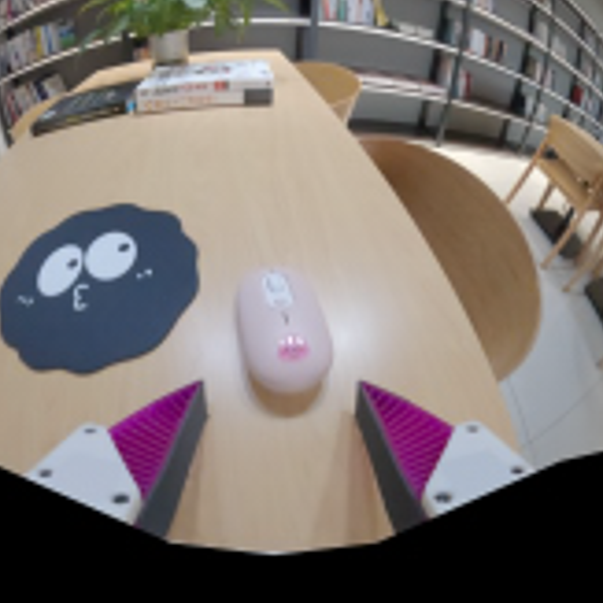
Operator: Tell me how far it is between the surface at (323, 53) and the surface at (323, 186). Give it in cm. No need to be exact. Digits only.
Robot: 214
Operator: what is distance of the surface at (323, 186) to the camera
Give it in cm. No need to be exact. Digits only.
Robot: 37
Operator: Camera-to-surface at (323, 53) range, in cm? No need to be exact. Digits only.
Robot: 179
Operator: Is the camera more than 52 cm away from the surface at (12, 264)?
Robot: No.
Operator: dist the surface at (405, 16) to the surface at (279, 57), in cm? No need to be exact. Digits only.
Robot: 165
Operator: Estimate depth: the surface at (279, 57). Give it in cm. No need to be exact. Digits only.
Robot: 83
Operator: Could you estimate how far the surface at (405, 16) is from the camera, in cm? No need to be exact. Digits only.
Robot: 154
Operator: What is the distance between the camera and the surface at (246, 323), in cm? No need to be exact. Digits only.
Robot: 21
